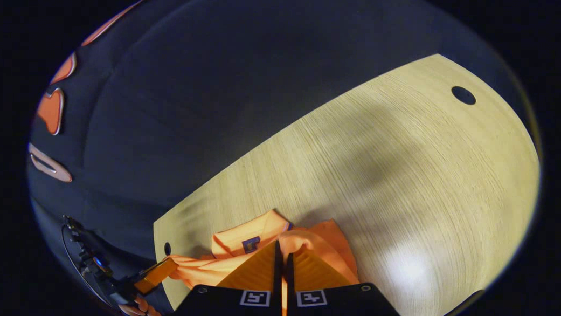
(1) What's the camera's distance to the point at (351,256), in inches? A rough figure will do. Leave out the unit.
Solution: 6
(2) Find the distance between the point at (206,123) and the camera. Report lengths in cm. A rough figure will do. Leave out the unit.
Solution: 27
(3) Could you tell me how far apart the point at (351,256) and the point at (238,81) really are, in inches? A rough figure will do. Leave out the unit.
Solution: 12
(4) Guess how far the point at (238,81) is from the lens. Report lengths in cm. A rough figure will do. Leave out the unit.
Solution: 22
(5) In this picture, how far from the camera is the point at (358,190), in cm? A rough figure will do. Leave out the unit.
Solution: 20
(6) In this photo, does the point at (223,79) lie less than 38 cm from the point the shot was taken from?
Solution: Yes.
